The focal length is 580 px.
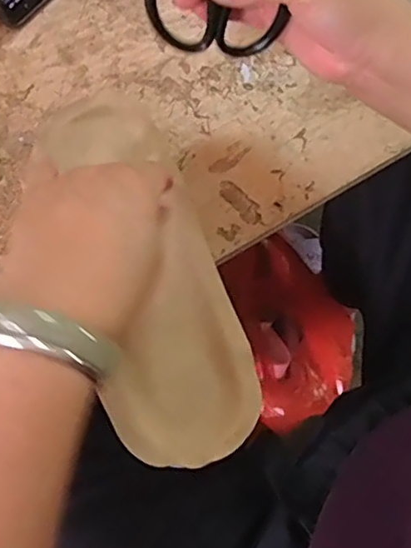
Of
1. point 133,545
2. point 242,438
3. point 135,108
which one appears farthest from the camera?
point 133,545

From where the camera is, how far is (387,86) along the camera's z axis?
34.1 cm

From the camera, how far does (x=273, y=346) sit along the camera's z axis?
3.030ft

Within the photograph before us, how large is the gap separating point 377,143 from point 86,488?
0.339 m

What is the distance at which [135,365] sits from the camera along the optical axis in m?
0.347

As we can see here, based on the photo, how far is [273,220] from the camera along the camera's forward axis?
16.21 inches

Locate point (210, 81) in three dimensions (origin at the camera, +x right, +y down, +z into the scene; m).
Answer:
(0.003, -0.153, 0.449)

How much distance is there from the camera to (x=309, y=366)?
2.997 feet

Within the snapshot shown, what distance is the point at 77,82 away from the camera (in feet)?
1.445

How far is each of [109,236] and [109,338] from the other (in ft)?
0.155

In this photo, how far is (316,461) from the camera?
1.464 feet

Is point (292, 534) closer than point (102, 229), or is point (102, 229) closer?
point (102, 229)

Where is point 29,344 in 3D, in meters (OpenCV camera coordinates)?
(-0.070, 0.028, 0.229)

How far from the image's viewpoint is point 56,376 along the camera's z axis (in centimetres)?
23.2

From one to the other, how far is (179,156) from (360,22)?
6.41 inches

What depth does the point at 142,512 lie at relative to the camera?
0.455 m

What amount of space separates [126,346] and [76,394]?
0.118m

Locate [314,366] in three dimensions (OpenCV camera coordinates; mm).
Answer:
(164, 139, 930)

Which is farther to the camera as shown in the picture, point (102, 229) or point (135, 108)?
point (135, 108)

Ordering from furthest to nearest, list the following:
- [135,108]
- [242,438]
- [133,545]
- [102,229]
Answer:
[133,545] > [135,108] > [242,438] > [102,229]

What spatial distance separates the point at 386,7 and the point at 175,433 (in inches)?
10.25

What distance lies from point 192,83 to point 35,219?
9.02 inches
